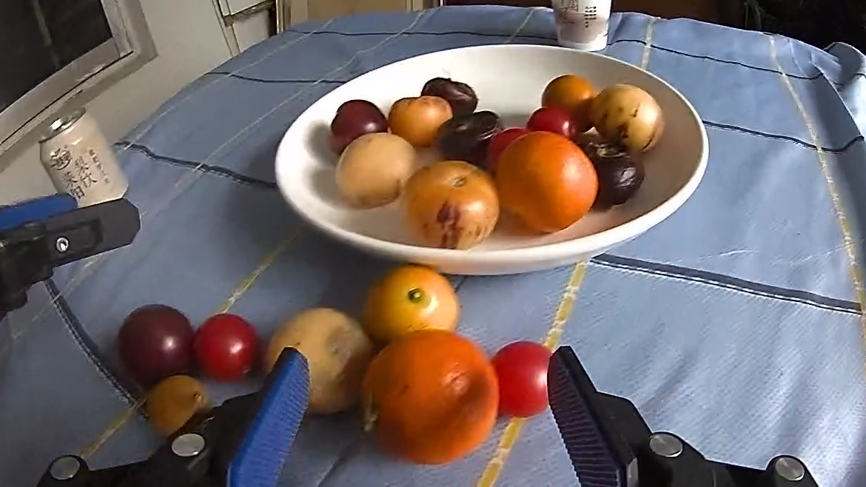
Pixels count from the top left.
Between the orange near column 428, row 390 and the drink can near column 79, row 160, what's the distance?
Approximately 35 cm

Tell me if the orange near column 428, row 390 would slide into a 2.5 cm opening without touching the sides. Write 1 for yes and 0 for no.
0

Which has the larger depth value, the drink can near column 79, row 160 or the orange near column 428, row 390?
The drink can

